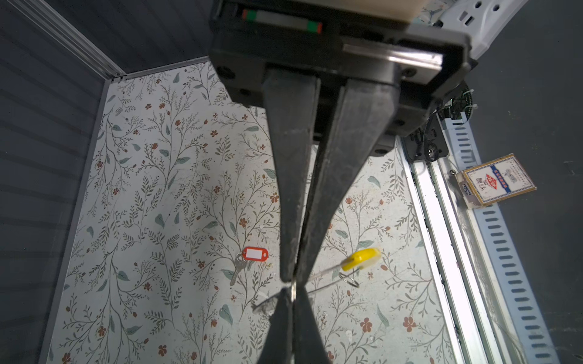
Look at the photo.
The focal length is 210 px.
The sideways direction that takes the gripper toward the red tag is left.
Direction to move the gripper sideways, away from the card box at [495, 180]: left.
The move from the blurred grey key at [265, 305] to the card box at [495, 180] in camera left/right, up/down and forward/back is 38cm right, 20cm up and 2cm back.
